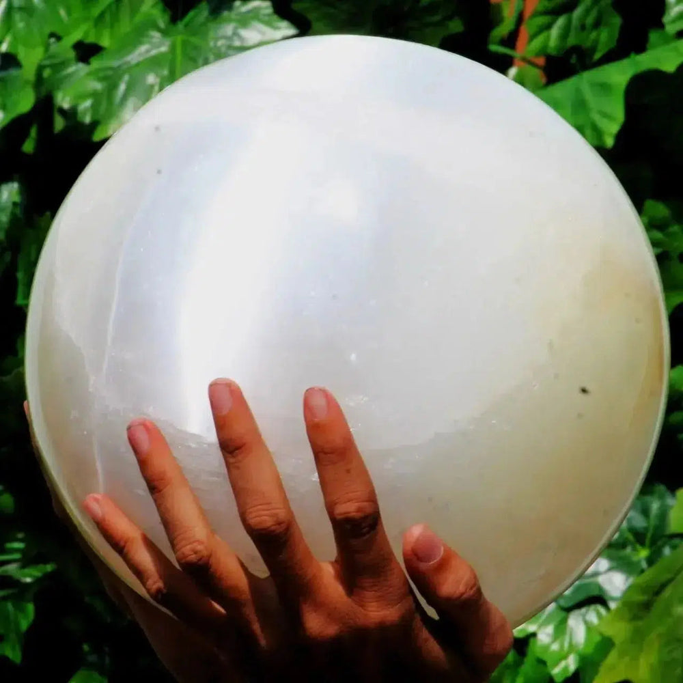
Input: How far is the selenite sphere at pixel column 360, row 304 away from pixel column 169, row 371? Say it as you would aloud.
Output: eighty millimetres
Input: What is the depth value of pixel column 169, row 371? Say it as you would aloud.
Output: five hundred twenty millimetres
Input: how far away is pixel column 289, row 312 from the camera in this shot
Say it as you would aloud.
Output: five hundred nine millimetres
Input: In this picture, how far from the camera is pixel column 372, row 435? Say it as you would aloud.
Output: five hundred eleven millimetres
Input: How far does pixel column 372, row 435 sit from pixel column 289, row 312? Say it as you would aloud.
Output: fifty-seven millimetres
